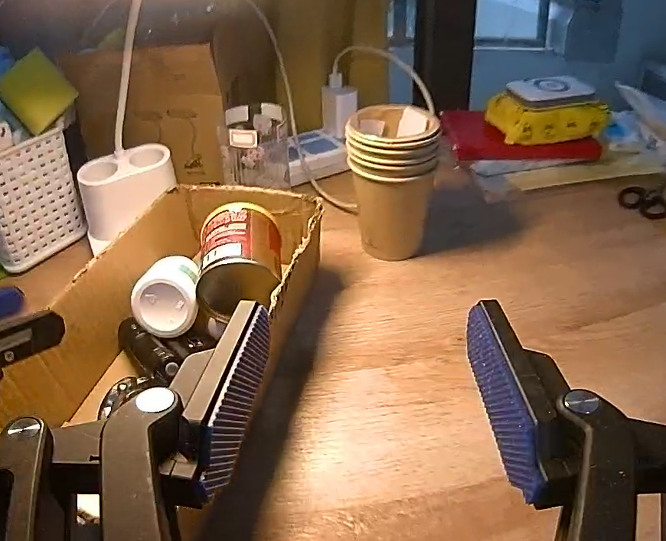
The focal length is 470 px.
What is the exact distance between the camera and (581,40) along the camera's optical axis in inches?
72.76

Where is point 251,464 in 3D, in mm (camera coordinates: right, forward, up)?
(-47, 251, -112)

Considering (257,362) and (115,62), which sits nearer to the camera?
(257,362)

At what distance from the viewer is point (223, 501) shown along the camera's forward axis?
0.232 meters

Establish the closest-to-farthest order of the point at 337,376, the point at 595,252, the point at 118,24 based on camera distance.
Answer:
1. the point at 337,376
2. the point at 595,252
3. the point at 118,24

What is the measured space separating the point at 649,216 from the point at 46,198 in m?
0.584

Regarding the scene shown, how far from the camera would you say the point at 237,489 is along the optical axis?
0.239 metres

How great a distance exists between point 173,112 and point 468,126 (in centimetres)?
32.4

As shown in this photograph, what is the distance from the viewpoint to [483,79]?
198.0 centimetres

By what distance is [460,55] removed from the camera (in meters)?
0.594

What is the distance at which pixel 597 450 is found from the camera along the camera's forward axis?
0.217 feet

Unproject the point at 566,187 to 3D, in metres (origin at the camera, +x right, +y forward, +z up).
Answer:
(0.250, 0.457, 0.082)

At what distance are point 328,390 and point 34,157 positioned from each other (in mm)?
309

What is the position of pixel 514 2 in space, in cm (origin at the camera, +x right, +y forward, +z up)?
(94.7, 203.1, 136.9)

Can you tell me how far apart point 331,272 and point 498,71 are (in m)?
2.021

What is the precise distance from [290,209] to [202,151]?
13.6 centimetres

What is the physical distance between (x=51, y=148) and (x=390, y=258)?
12.28 inches

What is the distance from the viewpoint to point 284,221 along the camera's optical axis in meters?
0.361

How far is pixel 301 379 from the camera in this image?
0.300 meters

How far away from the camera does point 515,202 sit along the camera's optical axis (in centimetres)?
44.5

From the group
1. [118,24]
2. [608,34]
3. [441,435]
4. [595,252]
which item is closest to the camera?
[441,435]

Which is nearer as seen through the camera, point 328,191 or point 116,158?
point 116,158
